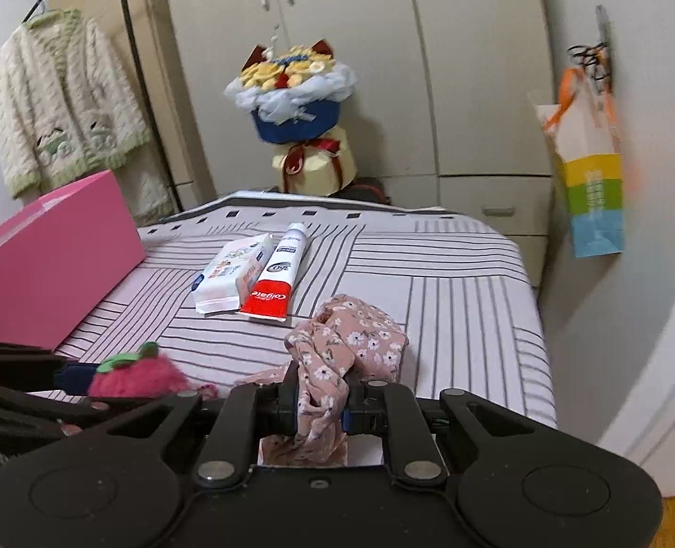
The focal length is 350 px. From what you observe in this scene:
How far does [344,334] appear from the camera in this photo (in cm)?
14.2

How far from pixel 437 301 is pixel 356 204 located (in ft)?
0.797

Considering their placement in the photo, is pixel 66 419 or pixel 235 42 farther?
pixel 235 42

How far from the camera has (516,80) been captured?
2.412ft

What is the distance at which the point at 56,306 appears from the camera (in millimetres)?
245

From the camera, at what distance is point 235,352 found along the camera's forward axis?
22.1 centimetres

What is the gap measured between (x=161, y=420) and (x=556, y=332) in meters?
1.048

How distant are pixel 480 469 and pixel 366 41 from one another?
0.972m

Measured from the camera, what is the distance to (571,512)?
36 millimetres

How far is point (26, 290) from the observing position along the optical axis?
0.213 metres

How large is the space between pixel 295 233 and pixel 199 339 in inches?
5.00

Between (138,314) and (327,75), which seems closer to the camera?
(138,314)

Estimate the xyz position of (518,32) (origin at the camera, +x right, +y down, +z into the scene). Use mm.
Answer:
(478, -634, 657)

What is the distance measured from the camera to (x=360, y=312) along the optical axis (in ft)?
0.516

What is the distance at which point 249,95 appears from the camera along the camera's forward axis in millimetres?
651

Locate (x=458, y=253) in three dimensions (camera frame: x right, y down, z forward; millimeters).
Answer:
(106, -19, 294)

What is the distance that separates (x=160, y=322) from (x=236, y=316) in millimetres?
76

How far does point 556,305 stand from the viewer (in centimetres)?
89.1

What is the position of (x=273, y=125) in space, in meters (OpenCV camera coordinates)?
(-0.135, -0.322, 0.702)

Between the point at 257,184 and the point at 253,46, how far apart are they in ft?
1.443

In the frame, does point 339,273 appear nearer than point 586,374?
Yes

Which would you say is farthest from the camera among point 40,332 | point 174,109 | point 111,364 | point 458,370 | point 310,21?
point 174,109

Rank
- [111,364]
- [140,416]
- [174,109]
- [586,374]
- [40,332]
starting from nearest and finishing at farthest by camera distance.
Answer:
[140,416] < [111,364] < [40,332] < [586,374] < [174,109]
